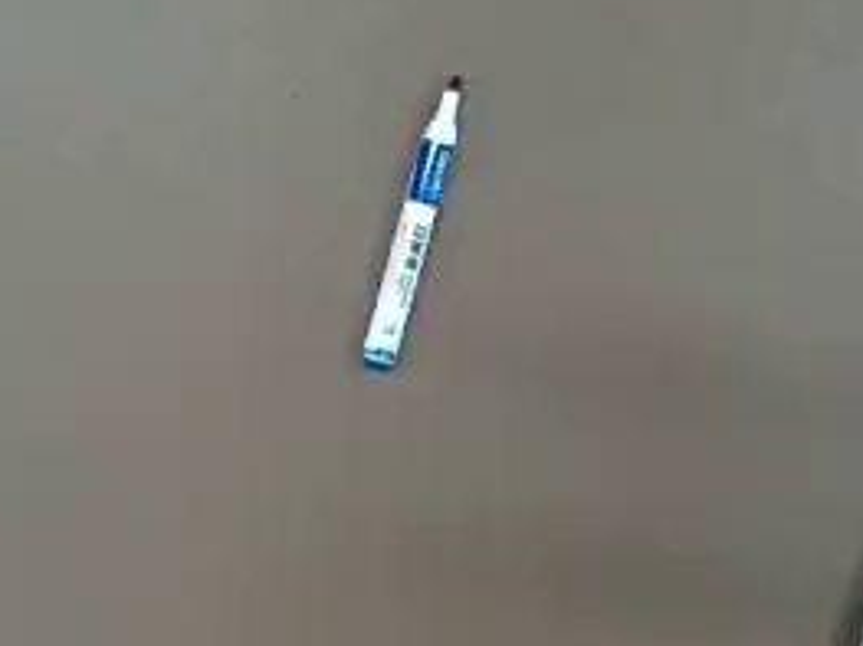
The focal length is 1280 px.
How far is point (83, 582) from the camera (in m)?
0.622
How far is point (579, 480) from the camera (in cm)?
62.1
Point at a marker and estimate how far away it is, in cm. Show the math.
Location: (438, 145)
Edge pixels: (376, 370), (457, 76)
Apparent span = sqrt((457 - 376)^2 + (370 - 76)^2) = 305 px
True span: about 13.8 cm
Distance from the camera = focal length * true span / apparent span = 1280 * 13.8 / 305 = 57.9 cm
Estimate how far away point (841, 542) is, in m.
0.633
